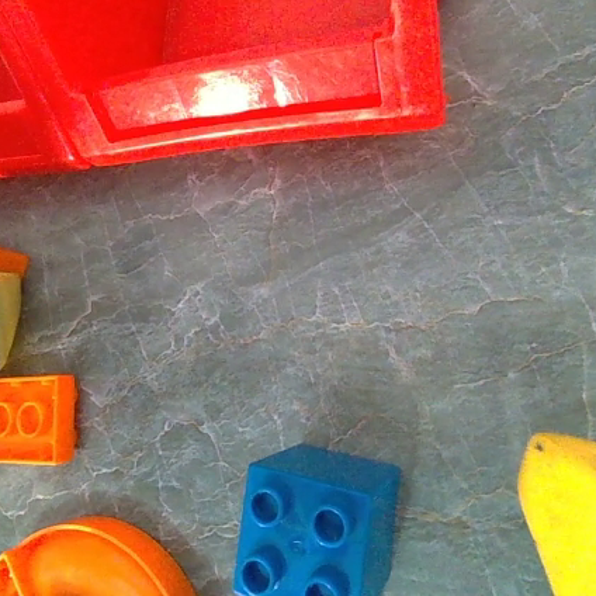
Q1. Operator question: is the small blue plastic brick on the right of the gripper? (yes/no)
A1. yes

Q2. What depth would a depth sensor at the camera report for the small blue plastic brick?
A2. 5 inches

